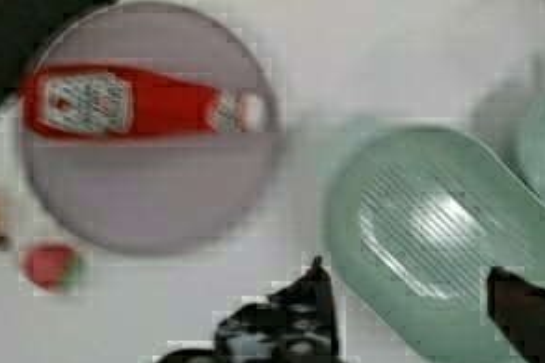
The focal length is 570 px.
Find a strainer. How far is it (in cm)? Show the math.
Position in the image: (449, 248)
Edges: (377, 313), (514, 176)
Span in the image = sqrt((514 - 377)**2 + (313 - 176)**2) = 194 px
Real span ~ 17.8 cm
Distance from the camera = focal length * real span / span in the image = 570 * 17.8 / 194 = 52.3 cm
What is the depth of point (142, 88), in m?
0.513
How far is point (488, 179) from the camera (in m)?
0.530
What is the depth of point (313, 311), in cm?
12.8
